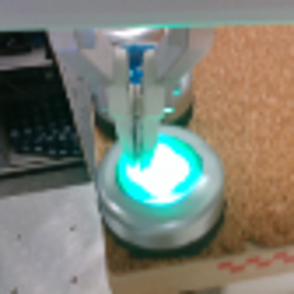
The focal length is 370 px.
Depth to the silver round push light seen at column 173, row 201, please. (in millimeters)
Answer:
180
